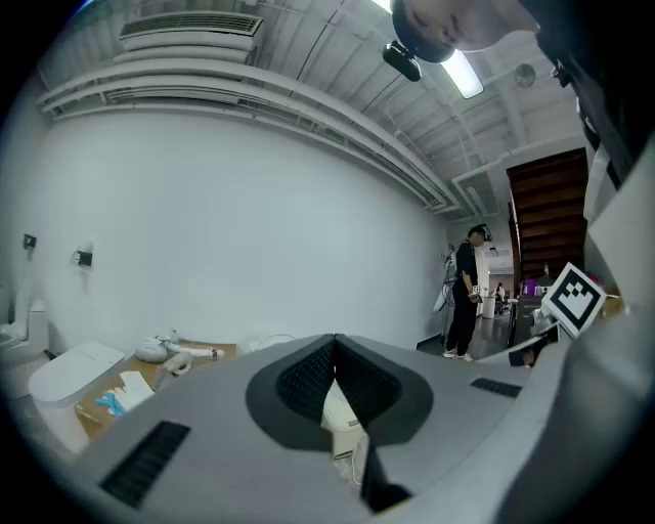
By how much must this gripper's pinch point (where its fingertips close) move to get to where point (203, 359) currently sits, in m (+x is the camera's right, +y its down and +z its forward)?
(-0.737, 0.521, 0.539)

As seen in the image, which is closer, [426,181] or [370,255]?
[370,255]

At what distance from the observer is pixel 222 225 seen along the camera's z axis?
97.2cm

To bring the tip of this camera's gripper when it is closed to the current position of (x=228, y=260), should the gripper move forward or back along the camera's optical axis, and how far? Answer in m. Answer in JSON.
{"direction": "forward", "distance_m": 0.868}

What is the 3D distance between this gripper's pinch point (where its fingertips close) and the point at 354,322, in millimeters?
1467

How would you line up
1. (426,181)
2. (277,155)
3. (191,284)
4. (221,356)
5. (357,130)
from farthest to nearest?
(426,181) → (357,130) → (277,155) → (191,284) → (221,356)

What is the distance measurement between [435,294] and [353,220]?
2010 millimetres

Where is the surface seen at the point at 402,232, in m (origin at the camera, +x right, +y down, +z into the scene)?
(0.989, -0.372, 1.974)

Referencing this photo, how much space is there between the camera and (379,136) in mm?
1223

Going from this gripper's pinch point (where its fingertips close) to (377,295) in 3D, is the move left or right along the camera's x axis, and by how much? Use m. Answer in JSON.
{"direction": "right", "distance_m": 0.506}

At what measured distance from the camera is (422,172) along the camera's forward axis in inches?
65.83

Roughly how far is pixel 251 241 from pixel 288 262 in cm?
32.4

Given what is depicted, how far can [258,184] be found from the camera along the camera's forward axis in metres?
1.12

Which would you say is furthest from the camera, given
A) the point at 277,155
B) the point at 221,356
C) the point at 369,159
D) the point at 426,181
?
the point at 426,181

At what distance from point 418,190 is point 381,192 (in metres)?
0.80

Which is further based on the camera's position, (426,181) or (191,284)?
(426,181)

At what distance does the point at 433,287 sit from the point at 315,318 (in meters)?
2.14

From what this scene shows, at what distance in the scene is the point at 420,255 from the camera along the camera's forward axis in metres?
2.16

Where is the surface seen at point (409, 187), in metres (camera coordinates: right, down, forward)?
(1.121, -1.018, 1.918)

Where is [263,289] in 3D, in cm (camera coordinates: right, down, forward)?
(-49.0, 21.5, 108.0)

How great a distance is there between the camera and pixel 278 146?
1227mm

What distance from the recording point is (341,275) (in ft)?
4.66

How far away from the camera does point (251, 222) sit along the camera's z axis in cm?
107.6

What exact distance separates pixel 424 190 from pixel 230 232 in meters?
2.68

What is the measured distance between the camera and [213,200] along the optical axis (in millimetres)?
945

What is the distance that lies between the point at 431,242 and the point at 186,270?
3.18m
